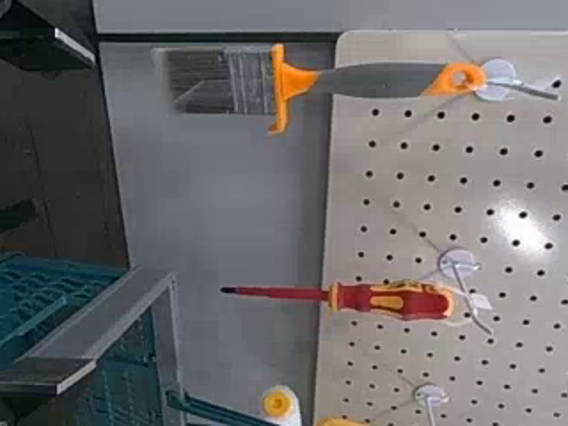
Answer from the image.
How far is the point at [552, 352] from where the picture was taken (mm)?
399mm.

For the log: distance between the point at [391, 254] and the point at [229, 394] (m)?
0.331m.

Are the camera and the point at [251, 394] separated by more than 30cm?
Yes.

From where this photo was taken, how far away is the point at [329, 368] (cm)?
46.5cm.

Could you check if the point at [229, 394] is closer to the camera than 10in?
No.

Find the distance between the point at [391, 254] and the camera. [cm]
39.8cm.

